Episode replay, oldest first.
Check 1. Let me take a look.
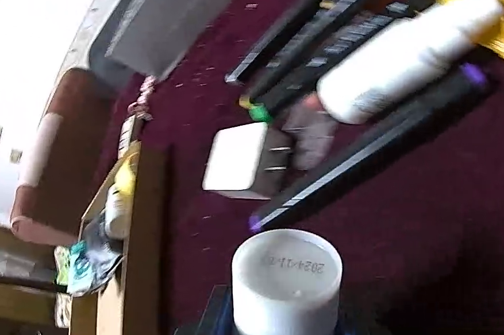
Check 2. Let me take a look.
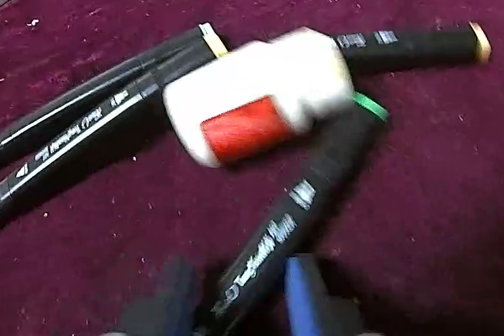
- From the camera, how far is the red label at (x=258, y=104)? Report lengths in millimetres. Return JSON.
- {"result_mm": 134}
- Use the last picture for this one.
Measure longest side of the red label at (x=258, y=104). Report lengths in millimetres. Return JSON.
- {"result_mm": 27}
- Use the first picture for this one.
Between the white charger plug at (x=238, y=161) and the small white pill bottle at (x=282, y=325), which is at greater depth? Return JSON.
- {"result": "white charger plug"}
